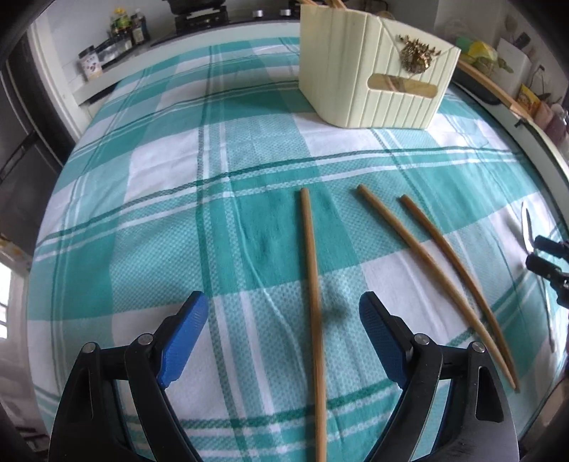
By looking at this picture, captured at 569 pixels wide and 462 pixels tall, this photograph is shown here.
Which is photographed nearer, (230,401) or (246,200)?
(230,401)

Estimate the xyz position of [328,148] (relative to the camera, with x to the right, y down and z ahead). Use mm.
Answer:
(41, -79, 186)

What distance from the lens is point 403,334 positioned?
73 millimetres

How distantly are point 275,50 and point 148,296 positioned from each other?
0.500 m

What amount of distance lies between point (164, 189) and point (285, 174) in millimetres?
103

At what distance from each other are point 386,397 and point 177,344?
0.388 feet

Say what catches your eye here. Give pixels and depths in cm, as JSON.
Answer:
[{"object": "teal-and-white checked tablecloth", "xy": [149, 227], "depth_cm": 14.8}, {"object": "cream ribbed utensil holder", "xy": [370, 71], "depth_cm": 14.3}]

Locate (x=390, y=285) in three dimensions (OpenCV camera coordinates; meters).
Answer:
(0.069, 0.033, 0.127)

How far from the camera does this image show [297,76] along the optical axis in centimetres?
27.2

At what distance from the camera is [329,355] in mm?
109

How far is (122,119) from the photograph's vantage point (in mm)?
243

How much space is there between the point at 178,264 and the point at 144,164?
0.412 ft

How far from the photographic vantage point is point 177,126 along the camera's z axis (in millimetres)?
211

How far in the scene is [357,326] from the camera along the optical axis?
0.116 meters

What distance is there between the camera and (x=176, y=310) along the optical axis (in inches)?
4.73

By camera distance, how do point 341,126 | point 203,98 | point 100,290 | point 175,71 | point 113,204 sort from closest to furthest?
point 100,290
point 113,204
point 341,126
point 203,98
point 175,71

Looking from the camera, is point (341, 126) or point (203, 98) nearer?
point (341, 126)

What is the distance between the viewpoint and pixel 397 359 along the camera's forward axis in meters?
0.066
